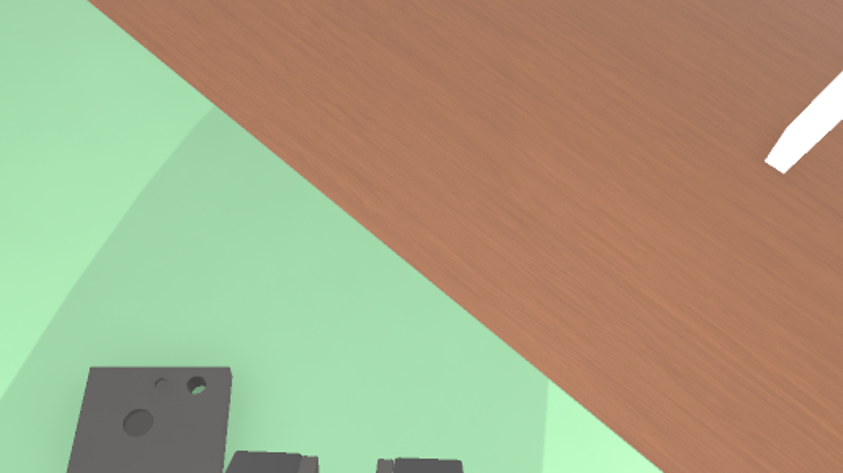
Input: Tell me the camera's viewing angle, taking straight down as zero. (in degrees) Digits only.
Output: 35
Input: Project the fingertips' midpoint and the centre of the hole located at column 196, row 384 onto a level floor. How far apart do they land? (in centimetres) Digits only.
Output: 13.0
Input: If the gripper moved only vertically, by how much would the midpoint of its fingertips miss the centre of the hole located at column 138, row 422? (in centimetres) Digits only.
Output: 13.2
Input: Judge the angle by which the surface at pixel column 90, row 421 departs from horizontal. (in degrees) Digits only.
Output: 0
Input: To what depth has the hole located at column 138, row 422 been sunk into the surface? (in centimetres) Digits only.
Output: 0.5
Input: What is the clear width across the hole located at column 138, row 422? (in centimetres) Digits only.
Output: 1.6
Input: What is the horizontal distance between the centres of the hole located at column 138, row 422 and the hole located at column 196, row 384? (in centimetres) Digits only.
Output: 3.5
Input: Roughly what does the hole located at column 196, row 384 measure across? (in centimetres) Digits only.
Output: 1.1
